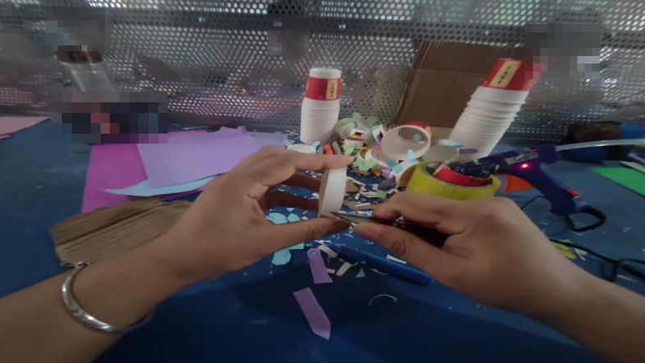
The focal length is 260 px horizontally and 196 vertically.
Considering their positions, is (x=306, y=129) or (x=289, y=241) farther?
(x=306, y=129)

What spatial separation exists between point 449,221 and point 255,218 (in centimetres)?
11.7

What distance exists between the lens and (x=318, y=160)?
0.578 feet

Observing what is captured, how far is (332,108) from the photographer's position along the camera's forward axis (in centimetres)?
49.3

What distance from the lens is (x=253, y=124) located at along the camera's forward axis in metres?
0.61

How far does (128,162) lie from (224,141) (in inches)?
6.62

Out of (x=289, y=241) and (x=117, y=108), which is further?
(x=117, y=108)

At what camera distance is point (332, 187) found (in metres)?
0.18

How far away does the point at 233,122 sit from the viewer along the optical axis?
613mm

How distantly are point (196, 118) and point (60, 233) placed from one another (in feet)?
1.50

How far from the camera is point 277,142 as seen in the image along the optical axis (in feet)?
1.68

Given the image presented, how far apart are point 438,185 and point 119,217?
1.215 feet

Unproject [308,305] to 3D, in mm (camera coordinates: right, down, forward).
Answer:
(-13, 137, 211)

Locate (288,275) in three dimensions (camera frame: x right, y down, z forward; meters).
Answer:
(-0.032, 0.116, 0.236)

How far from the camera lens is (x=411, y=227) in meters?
0.19

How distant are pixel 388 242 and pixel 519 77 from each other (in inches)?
15.47

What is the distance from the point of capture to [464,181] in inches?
12.56

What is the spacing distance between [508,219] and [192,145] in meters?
0.49

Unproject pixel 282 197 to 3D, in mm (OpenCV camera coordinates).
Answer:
(-35, 18, 218)

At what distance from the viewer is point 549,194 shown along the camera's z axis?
0.30m
